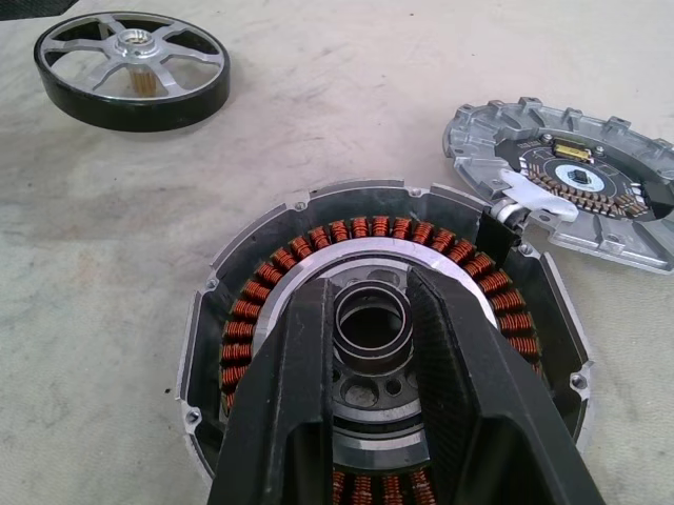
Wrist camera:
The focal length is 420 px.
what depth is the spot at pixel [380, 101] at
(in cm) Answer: 18.8 cm
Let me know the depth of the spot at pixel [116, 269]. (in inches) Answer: 5.7 in
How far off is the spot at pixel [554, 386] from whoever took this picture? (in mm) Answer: 92 mm
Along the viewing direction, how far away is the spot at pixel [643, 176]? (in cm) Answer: 14.2 cm
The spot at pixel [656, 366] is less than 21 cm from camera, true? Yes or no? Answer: yes
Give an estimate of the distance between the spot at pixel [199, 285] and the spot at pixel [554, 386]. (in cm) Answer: 10.6 cm
